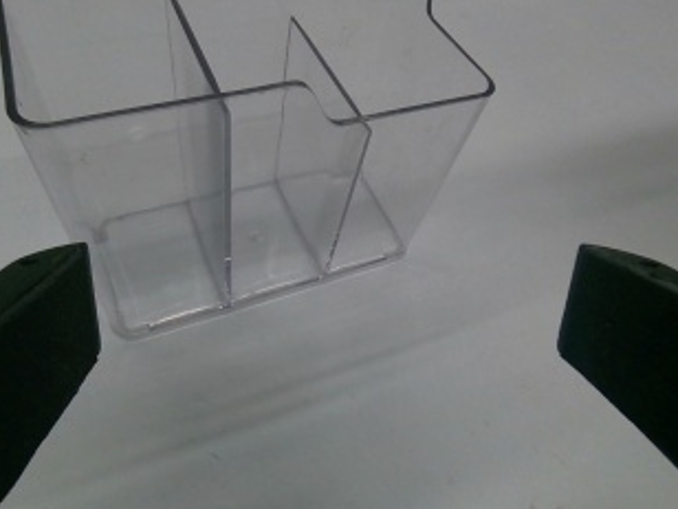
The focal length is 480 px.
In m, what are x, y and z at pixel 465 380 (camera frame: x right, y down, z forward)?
(0.048, 0.048, 0.188)

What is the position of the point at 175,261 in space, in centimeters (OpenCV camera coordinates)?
(-5.2, 0.2, 14.7)

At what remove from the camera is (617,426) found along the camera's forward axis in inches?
7.44

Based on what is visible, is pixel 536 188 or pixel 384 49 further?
pixel 536 188

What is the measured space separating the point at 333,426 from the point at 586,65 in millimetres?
294

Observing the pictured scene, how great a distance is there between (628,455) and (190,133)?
0.620ft

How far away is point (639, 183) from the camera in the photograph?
0.887ft

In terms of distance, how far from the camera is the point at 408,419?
0.574 feet

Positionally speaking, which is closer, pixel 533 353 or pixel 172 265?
pixel 172 265

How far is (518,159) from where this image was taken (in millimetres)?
264

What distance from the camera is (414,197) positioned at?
17.6cm

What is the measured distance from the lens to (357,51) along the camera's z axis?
0.187m

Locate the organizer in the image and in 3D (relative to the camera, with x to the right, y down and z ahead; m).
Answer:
(238, 157), at (-0.026, -0.025, 0.121)

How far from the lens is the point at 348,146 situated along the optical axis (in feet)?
0.445

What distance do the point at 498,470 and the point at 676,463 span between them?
104 millimetres

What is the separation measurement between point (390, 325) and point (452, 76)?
95 mm

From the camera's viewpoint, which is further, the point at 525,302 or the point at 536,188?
the point at 536,188

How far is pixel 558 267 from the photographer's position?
0.745 ft
